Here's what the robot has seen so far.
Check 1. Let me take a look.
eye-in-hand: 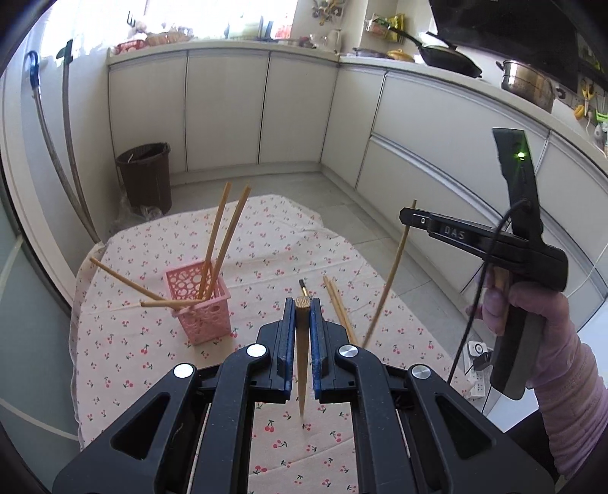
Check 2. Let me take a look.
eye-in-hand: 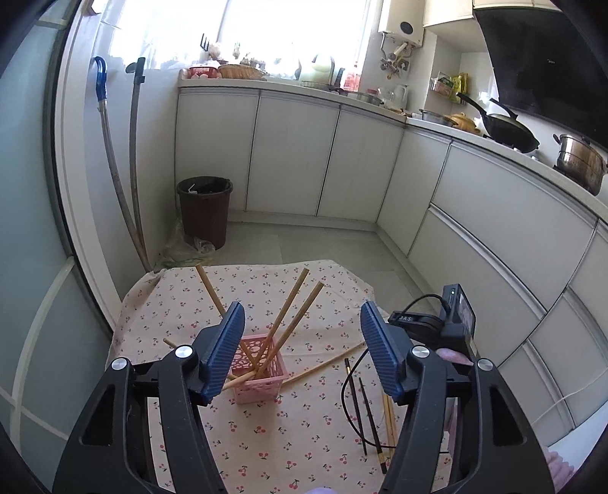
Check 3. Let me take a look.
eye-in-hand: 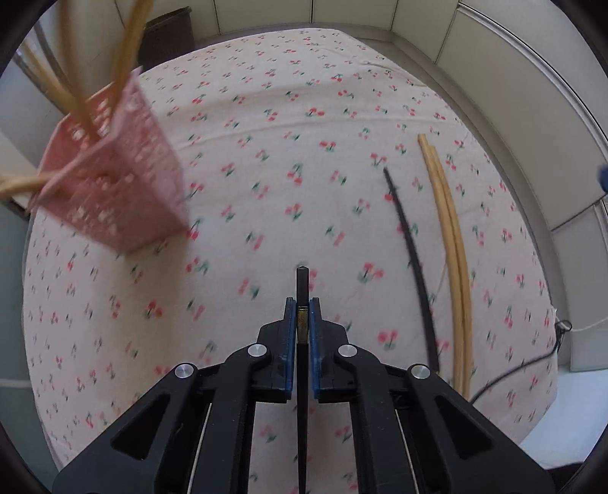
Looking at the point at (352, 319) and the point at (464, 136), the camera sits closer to the point at (352, 319).
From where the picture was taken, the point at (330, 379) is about 65 mm away.
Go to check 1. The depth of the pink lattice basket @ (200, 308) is 254 mm.
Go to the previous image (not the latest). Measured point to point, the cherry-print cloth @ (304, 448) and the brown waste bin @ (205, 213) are 895 mm apart.
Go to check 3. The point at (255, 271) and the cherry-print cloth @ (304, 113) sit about 153 mm from each other.
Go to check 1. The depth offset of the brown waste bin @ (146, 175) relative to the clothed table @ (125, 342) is 486 mm.
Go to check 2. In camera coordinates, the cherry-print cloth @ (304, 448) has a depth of 258 mm.
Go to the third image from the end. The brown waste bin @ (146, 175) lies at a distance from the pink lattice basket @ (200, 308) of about 805 mm.
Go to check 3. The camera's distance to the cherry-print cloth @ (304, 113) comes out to 196 mm.
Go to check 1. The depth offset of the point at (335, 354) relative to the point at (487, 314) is -68 mm.
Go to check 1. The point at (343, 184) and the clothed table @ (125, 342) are 1257 mm apart.
